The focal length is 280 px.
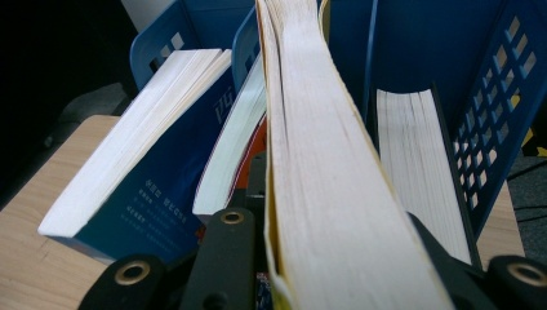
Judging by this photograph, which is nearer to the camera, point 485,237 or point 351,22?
point 351,22

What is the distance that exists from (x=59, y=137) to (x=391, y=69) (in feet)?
6.383

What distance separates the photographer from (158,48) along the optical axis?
22.6 cm

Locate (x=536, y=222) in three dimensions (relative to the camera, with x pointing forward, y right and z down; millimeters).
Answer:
(886, 837, 216)

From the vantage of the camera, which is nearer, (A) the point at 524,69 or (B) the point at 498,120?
(A) the point at 524,69

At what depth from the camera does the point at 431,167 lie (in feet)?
0.539

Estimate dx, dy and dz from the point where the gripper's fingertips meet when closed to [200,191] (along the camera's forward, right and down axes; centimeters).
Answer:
(2.9, -4.5, 1.2)

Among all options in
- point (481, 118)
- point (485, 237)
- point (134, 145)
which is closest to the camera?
point (134, 145)

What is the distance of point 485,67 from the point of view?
0.667 feet

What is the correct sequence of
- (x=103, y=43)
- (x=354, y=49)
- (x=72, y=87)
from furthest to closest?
(x=72, y=87), (x=103, y=43), (x=354, y=49)

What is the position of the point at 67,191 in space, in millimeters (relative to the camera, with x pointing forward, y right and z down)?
(160, -118, 21)

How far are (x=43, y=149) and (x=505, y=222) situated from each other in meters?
2.022

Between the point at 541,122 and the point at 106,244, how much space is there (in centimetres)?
143.3

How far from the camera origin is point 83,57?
4.913 feet

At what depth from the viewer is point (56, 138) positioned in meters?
1.637

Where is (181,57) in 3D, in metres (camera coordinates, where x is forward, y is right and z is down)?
(0.233, -0.076, -0.081)

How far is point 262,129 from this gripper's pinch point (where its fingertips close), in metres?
0.057

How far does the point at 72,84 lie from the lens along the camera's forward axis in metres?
1.549

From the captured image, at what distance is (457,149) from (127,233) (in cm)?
27.2

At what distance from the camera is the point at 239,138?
0.523 ft

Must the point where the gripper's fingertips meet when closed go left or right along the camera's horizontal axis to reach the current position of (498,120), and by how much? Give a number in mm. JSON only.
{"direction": "right", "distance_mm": 134}

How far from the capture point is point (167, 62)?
23.2 cm

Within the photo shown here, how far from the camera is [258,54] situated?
8.29 inches

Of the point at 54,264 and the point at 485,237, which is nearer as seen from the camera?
the point at 485,237

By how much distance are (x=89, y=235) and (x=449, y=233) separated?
0.185m

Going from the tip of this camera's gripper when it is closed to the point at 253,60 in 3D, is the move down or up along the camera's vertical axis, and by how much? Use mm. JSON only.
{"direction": "up", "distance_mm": 76}

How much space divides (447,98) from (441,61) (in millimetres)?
39
